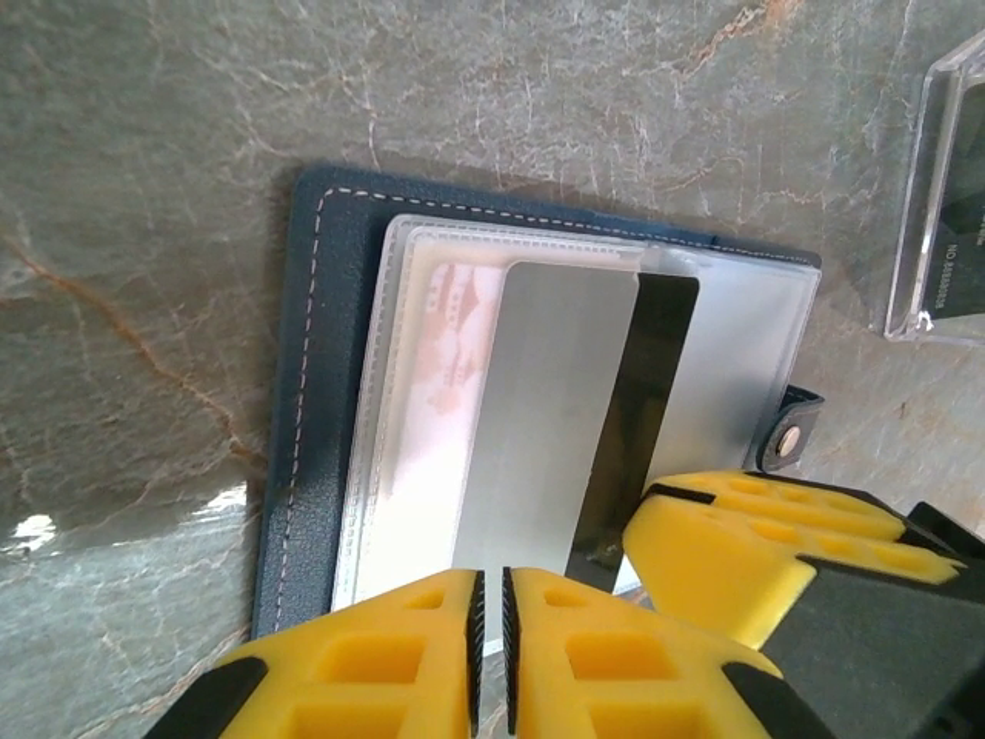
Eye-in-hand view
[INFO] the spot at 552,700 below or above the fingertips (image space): below
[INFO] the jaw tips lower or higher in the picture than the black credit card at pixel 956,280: lower
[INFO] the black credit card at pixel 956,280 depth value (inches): 9
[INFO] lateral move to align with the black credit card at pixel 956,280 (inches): right 7
